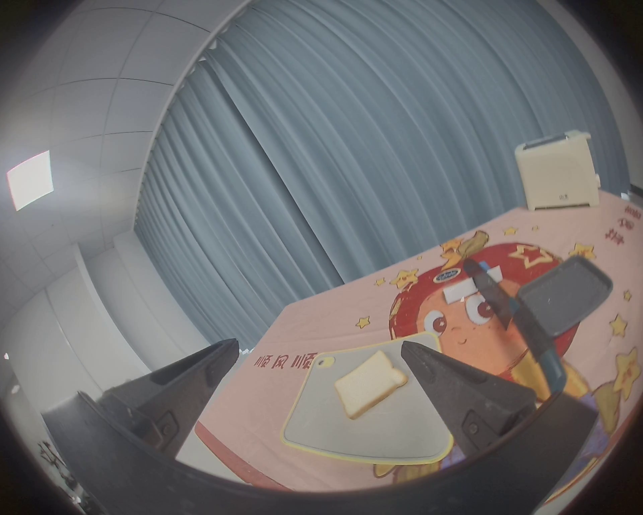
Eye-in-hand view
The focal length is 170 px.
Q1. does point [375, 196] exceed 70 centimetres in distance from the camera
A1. Yes.

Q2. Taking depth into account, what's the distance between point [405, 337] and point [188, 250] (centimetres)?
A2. I'd say 222.3 centimetres.

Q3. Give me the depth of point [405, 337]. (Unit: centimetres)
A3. 27.3 centimetres or so.

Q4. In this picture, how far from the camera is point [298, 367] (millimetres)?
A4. Depth: 357 millimetres.

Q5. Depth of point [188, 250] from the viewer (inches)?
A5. That's 67.1 inches.

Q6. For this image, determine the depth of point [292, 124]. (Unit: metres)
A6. 0.872 metres from the camera.

